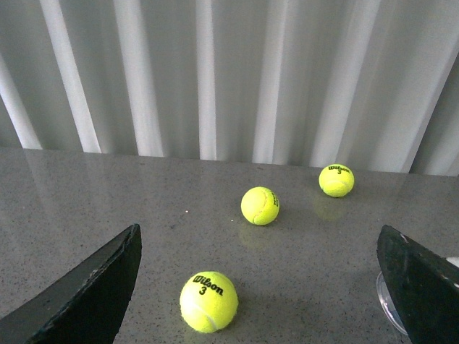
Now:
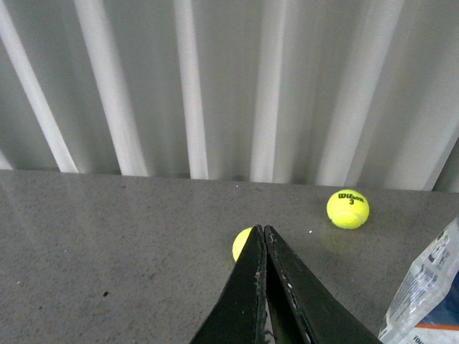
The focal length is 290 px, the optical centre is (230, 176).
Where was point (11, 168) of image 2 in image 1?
[41, 148]
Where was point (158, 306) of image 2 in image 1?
[180, 246]
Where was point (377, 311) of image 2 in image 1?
[360, 252]
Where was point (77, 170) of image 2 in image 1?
[100, 151]
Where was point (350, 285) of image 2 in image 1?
[337, 235]
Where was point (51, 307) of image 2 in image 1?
[90, 245]
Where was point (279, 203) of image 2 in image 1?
[277, 179]
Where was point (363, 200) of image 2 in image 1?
[349, 171]
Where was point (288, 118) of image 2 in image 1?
[286, 105]
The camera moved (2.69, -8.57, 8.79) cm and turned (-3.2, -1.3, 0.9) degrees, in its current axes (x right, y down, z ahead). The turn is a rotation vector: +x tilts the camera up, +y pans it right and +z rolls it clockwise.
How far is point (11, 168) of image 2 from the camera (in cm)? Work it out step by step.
Same point in image 1: (41, 148)
Lens distortion: small
Corrected for the turn = (41, 148) rotated by (3.2, 1.3, -0.9) degrees = (48, 135)
Shift in x = 48 − 11 = 37 px
Pixels from centre = 48 − 230 = -182 px
Depth = (focal length × move right − pixels from centre × move ahead) ÷ shift = (290 × 2.69 − (-182) × 8.79) ÷ 37 = (780.1 − (-1599.78)) ÷ 37 = 2379.88 ÷ 37 = 64.3 cm
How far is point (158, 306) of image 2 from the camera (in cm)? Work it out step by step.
Same point in image 1: (180, 246)
Lens distortion: small
Corrected for the turn = (180, 246) rotated by (3.2, 1.3, -0.9) degrees = (188, 230)
Shift in y = 230 − 306 = -76 px
Pixels from centre = 230 − 176 = 54 px
Depth = (focal length × move down − pixels from centre × move ahead) ÷ shift = (290 × (-8.57) − 54 × 8.79) ÷ (-76) = (-2485.3 − 474.66) ÷ (-76) = -2959.96 ÷ (-76) = 38.9 cm
